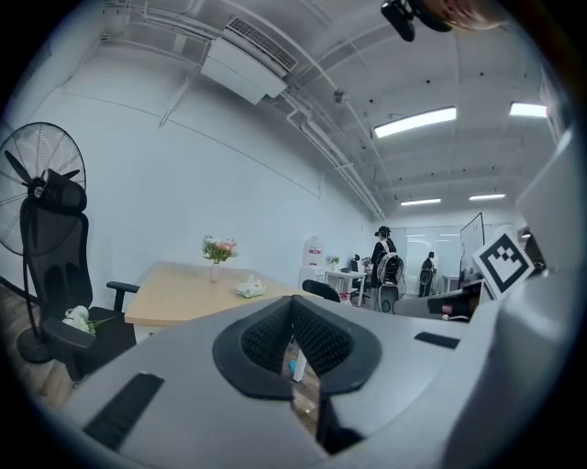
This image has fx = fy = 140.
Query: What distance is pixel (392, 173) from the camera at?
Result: Approximately 137.2 in.
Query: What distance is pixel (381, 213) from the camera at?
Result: Approximately 161.2 in.
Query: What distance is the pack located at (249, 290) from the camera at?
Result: Approximately 26.5 in.
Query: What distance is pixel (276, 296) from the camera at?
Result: Approximately 30.7 in.
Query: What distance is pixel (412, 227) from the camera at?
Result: Approximately 154.8 in.
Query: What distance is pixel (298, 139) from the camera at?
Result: Approximately 86.9 in.
